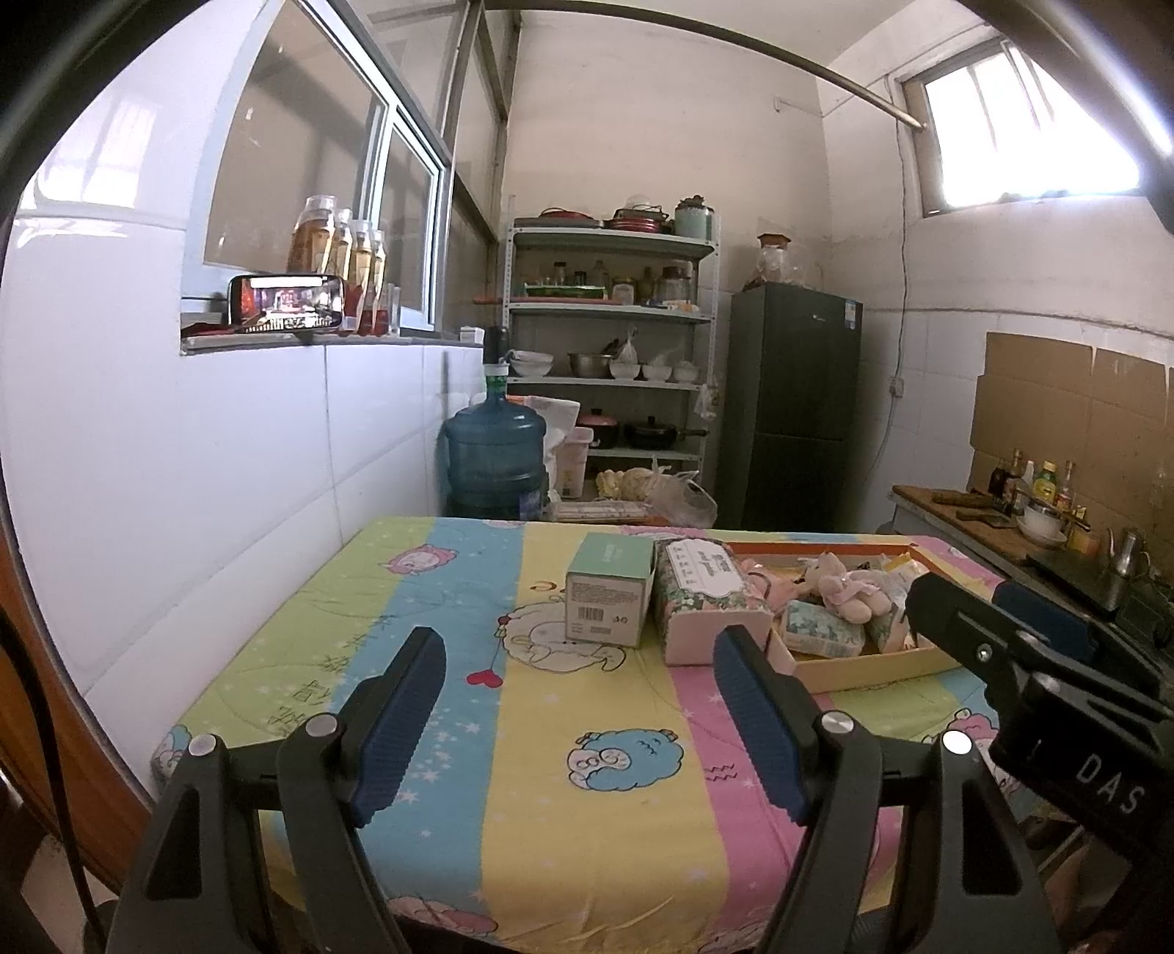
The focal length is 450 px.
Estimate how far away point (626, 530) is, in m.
0.61
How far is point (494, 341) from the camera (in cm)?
105.5
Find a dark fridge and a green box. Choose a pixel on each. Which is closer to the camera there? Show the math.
Dark fridge: pixel (792, 362), depth ≈ 182.0 cm
Green box: pixel (609, 577), depth ≈ 34.6 cm
Comparison: 34.6 < 182.0
Closer to the camera: green box
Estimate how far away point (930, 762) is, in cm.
6.0
